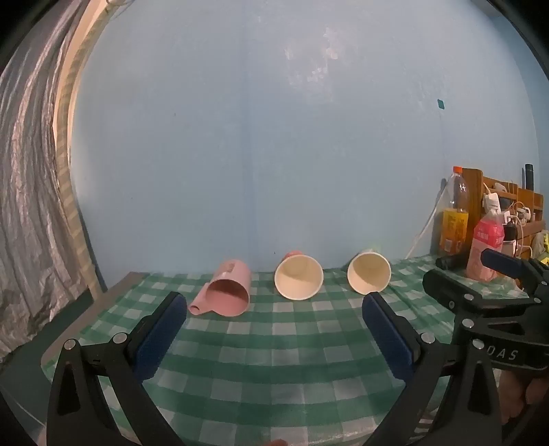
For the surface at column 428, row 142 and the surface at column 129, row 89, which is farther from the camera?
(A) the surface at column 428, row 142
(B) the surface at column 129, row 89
(A)
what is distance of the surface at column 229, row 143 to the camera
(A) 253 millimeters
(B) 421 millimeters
(B)
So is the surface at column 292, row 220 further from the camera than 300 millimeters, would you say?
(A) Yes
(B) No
(A)
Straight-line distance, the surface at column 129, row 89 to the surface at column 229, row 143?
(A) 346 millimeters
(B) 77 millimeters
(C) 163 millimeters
(A)
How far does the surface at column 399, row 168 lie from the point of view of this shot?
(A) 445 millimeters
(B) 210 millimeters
(A)
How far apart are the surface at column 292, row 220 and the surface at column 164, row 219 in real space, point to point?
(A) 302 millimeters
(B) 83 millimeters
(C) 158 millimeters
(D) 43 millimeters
(A)
